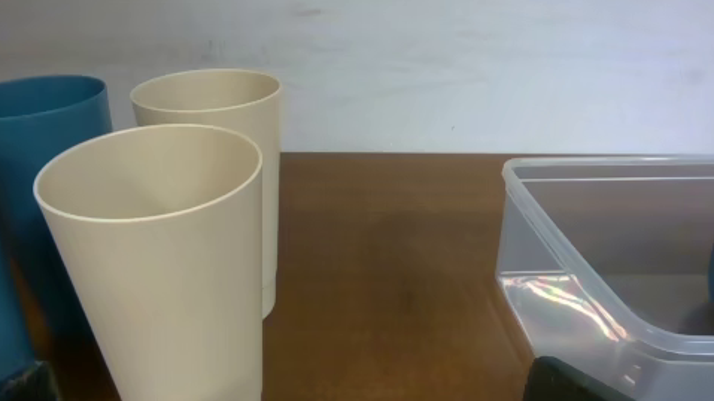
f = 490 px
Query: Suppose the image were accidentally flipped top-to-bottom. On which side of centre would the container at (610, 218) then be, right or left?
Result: right
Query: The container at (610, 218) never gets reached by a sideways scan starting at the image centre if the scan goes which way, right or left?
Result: left
